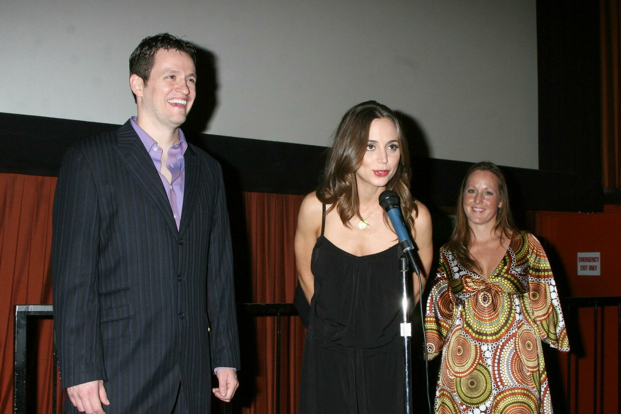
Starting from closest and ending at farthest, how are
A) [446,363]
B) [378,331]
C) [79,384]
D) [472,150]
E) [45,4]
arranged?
1. [79,384]
2. [378,331]
3. [446,363]
4. [45,4]
5. [472,150]

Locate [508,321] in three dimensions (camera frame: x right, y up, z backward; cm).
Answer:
(97, -56, -256)

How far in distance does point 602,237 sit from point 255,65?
3939 mm

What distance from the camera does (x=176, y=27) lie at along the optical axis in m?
3.62

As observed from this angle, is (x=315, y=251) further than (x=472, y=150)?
No

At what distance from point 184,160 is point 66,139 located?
1724mm

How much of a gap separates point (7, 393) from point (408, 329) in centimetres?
300

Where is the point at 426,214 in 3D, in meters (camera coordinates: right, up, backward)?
(0.49, -0.03, -2.23)

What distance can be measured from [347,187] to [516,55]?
405 centimetres

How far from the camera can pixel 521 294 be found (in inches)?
104

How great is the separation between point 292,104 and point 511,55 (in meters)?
2.60

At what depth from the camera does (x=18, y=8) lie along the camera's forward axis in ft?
10.2

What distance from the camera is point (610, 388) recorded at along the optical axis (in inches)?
200

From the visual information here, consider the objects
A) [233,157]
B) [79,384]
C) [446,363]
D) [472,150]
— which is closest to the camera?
[79,384]

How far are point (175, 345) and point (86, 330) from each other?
286mm

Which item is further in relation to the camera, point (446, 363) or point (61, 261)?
point (446, 363)

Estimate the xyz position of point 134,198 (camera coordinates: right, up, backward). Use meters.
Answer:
(-0.56, 0.03, -1.68)

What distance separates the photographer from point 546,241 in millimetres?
5688

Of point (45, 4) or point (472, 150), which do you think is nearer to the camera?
point (45, 4)

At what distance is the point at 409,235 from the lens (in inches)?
67.4

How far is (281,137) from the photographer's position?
4.10 metres

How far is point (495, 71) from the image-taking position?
5.23m

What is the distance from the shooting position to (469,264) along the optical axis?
272 cm
